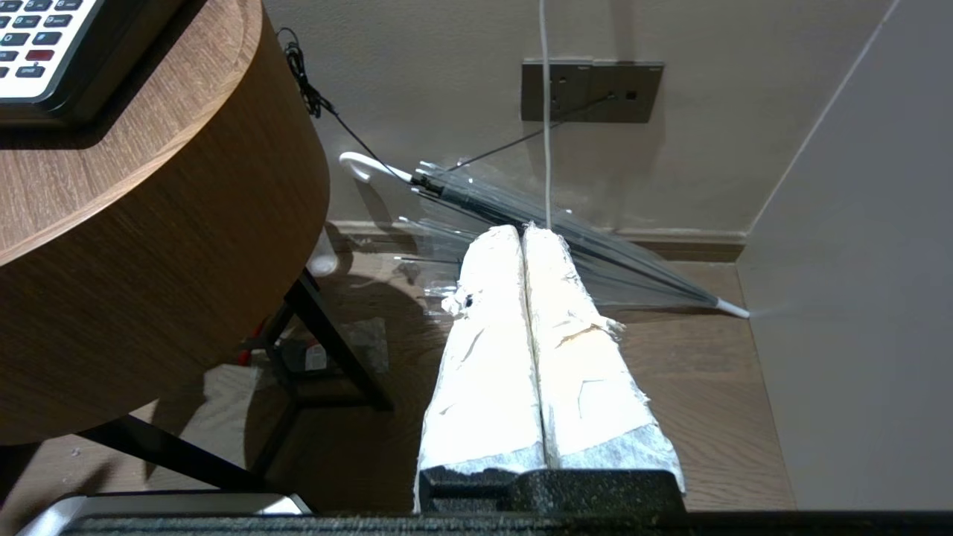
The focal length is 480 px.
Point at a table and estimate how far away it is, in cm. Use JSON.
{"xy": [149, 260], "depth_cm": 27.1}
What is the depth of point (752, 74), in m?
0.59
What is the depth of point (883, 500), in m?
0.50
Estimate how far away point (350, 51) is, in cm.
61.1
